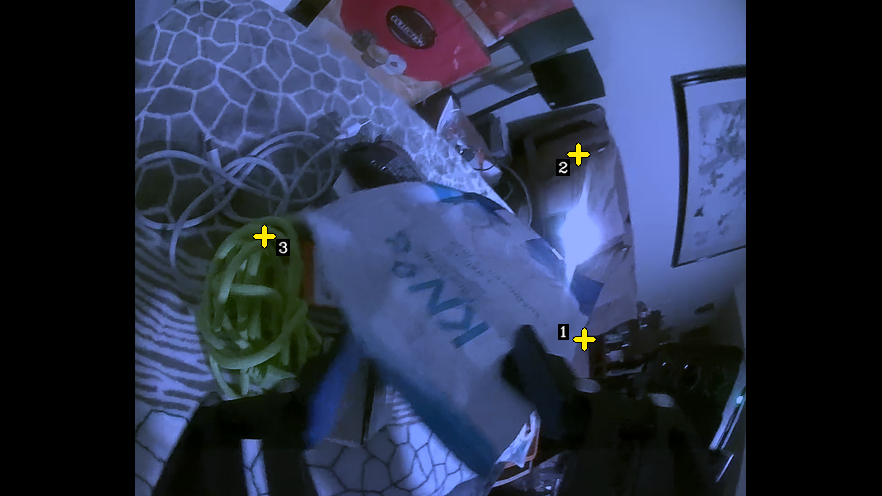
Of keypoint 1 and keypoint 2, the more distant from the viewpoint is keypoint 1.
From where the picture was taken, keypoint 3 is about 12 cm away.
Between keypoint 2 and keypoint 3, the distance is 110 cm.
